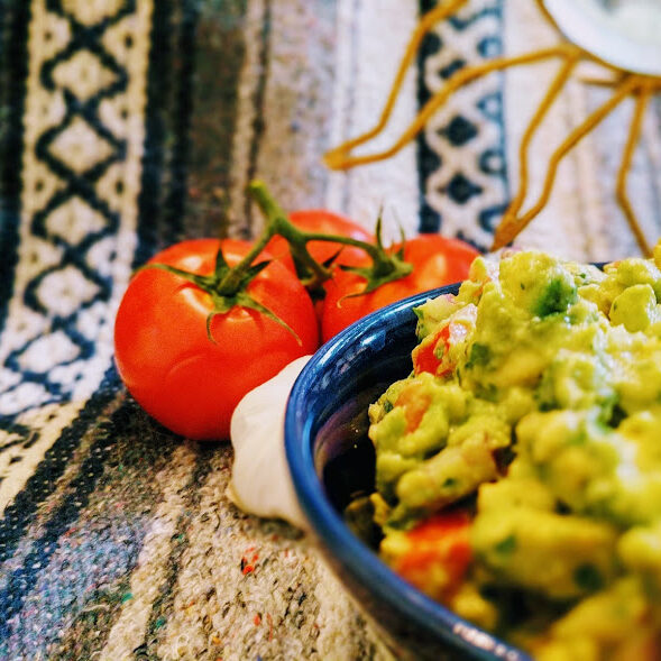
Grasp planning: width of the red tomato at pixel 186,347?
6.7 centimetres
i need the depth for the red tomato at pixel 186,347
33.9 centimetres
